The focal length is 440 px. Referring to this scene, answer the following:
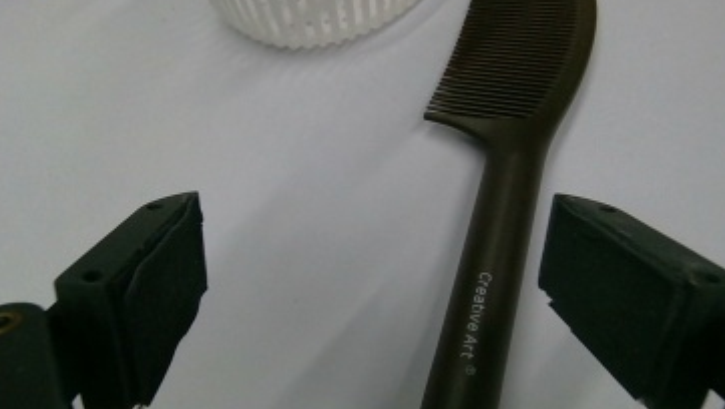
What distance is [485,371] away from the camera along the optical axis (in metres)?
0.111

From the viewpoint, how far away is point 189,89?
193mm

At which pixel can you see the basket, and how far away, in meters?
[320,7], 0.173 meters

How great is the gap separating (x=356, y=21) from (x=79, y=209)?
0.449ft

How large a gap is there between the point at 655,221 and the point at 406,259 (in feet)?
0.269

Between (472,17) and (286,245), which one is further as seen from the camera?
(472,17)

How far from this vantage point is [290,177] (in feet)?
0.544

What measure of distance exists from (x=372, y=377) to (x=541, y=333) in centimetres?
5.3

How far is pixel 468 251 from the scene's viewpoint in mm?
132

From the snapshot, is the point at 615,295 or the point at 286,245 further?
the point at 286,245

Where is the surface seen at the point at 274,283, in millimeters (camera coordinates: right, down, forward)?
(-30, 27, 147)

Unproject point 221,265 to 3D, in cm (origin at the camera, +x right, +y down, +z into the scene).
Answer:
(-5.0, 2.2, 15.2)

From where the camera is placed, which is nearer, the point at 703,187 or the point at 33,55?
the point at 703,187

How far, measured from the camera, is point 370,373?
131mm

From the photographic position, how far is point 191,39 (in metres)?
0.209

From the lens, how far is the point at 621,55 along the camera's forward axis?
17.9cm

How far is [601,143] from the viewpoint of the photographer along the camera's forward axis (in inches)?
6.34

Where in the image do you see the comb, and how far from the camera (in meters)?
[505,195], 0.140 meters
